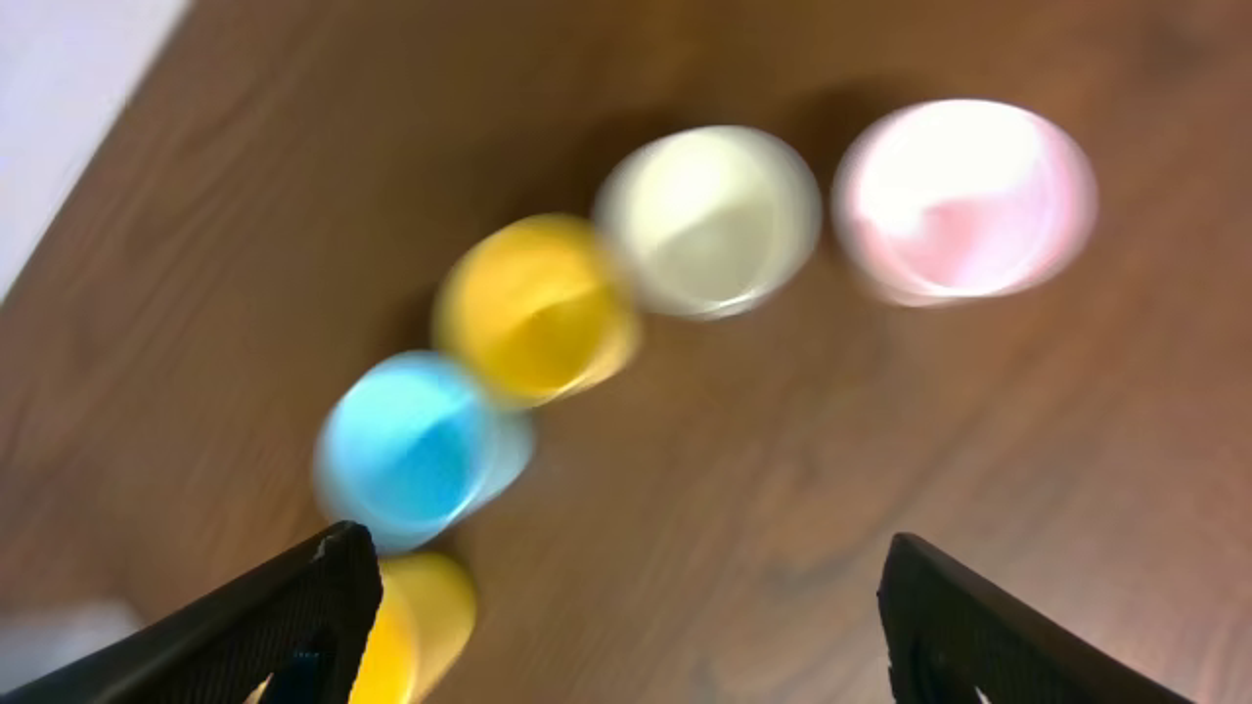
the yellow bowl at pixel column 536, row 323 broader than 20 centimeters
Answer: no
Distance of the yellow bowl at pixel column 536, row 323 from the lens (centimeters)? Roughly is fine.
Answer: 30
